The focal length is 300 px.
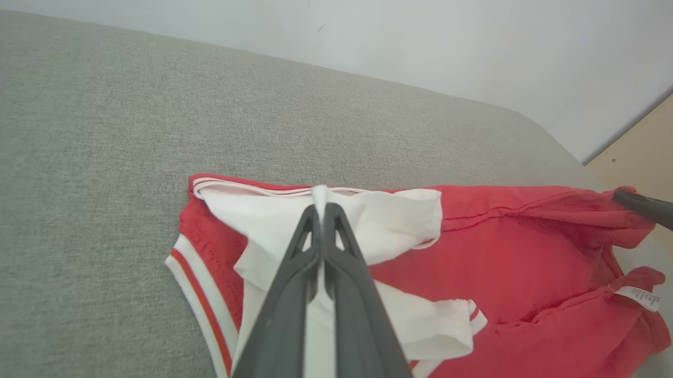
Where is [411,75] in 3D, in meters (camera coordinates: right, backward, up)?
(0.157, -0.641, 0.239)

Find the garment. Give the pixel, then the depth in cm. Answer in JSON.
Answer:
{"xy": [536, 277], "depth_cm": 24.9}

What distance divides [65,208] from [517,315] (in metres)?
0.295

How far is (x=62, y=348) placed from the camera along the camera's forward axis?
10.5cm

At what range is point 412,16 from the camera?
550mm

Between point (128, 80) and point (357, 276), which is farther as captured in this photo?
point (128, 80)

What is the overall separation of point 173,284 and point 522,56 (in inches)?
32.73

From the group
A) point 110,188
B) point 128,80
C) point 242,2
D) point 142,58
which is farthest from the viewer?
point 242,2

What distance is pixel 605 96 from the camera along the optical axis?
35.36 inches

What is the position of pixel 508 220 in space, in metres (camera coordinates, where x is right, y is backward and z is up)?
(0.162, -0.281, -0.030)

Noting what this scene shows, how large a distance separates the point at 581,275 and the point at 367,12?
0.489m

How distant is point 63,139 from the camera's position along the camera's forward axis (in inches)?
6.33

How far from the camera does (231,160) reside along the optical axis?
0.652ft

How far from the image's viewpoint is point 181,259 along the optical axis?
14.0 centimetres

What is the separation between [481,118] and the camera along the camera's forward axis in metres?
0.470

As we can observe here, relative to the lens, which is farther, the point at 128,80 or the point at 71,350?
the point at 128,80

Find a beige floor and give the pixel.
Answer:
(667,151)

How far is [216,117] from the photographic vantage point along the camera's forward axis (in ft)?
0.730

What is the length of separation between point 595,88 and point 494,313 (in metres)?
0.974
